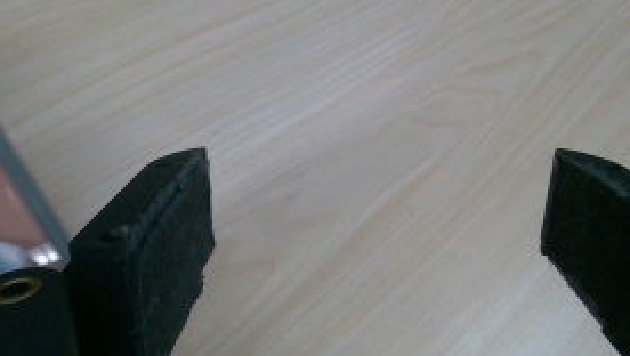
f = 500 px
> Need the closer of the spot at pixel x=523, y=158 and the spot at pixel x=469, y=309 to the camera.
spot at pixel x=469, y=309
> Depth to the spot at pixel x=261, y=176, please. [inches] Just the number.
10.5
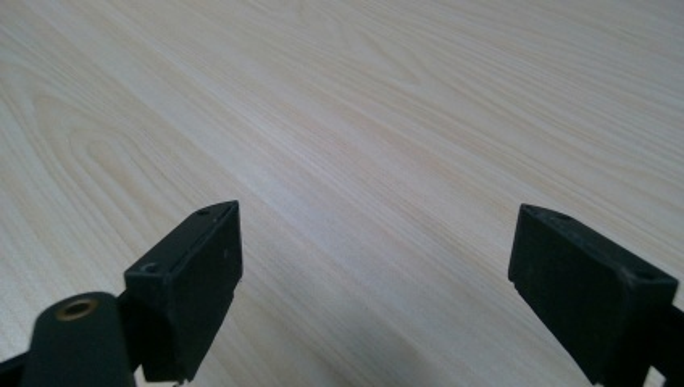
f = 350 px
> Need the closer of the spot at pixel x=410, y=331 and the spot at pixel x=562, y=152 to the camera.
spot at pixel x=410, y=331
> Depth to the spot at pixel x=65, y=184, please. [inches] Just the number.
6.4
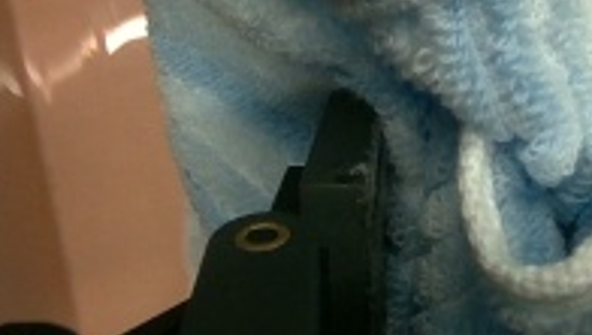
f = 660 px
> Need the closer of the spot at pixel x=37, y=285 and the spot at pixel x=448, y=122 to the camera.
spot at pixel x=448, y=122
> Depth to the spot at pixel x=472, y=285, please. [inches] Just the number.
3.1
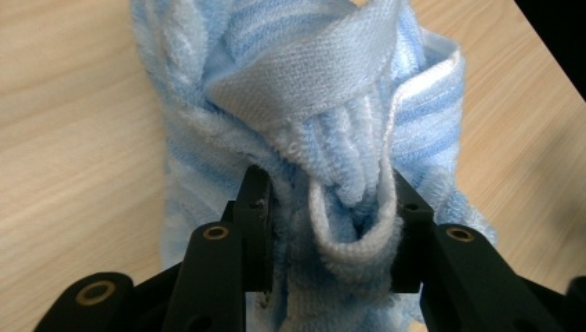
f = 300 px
> Need the closer of the spot at pixel x=203, y=186 and the spot at pixel x=319, y=42 to the camera.
spot at pixel x=319, y=42
> Depth to the spot at pixel x=38, y=215, please. [inches] Just the number.
5.5
